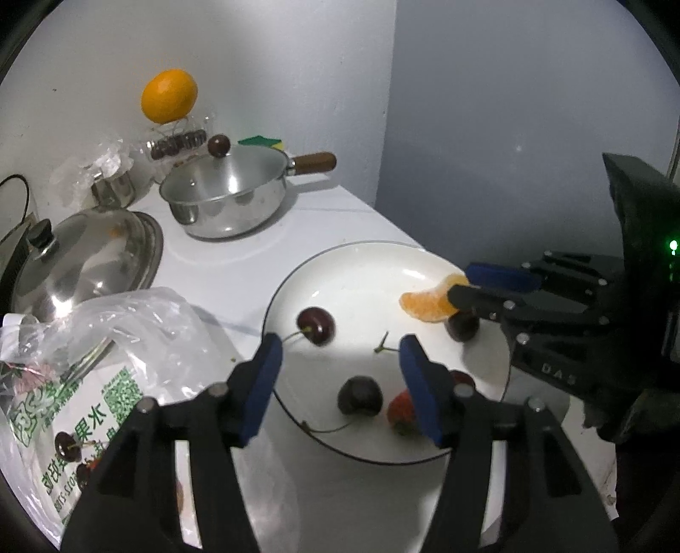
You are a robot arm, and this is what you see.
> Is the dark cherry narrow enough for a parallel gripper with a 0.5 inches stroke?
no
> To get the strawberry @ (402, 411) to the dark cherry, which way does it have to go in the frame: down or up?
up
